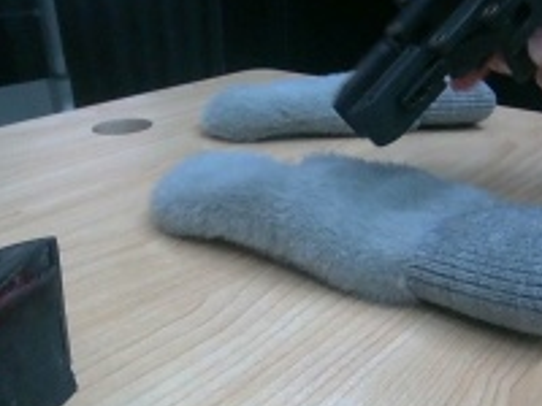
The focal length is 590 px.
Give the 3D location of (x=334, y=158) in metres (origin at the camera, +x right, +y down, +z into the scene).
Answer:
(0.032, -0.022, 0.300)

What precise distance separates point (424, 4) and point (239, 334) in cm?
17.2

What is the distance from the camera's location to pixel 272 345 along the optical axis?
8.55 inches

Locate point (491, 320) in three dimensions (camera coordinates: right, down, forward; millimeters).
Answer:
(82, 44, 214)

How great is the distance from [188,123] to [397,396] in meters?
0.365

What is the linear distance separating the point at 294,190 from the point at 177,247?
6.9 cm

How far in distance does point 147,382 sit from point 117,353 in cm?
2.3

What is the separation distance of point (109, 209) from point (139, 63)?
1619 millimetres

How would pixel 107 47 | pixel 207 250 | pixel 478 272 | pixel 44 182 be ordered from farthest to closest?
pixel 107 47 > pixel 44 182 > pixel 207 250 > pixel 478 272

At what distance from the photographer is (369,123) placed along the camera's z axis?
25.4 cm

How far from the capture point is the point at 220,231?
0.282m

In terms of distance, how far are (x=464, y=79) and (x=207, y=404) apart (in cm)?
19.3

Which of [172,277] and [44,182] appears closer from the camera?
[172,277]

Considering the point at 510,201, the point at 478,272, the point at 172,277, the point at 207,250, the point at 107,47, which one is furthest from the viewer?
the point at 107,47

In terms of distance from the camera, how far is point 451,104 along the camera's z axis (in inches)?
17.62

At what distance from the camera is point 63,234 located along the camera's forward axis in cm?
31.3

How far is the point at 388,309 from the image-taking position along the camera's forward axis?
236 mm

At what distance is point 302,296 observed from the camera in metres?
0.249

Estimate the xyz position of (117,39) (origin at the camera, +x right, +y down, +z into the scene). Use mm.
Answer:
(-459, -488, 1813)

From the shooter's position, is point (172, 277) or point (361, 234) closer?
point (361, 234)

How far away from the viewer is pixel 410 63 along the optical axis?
0.816 feet

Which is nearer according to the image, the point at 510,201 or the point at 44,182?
the point at 510,201

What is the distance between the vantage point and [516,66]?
0.862 feet
